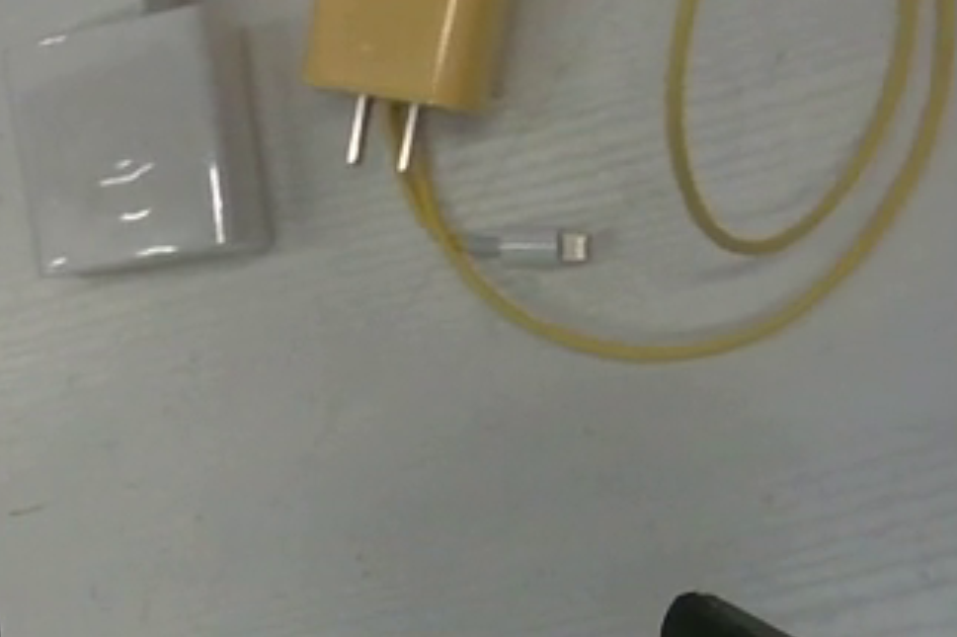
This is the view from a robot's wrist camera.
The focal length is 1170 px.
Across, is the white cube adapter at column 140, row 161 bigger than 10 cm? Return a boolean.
False
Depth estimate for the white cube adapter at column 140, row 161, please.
27.4 cm.
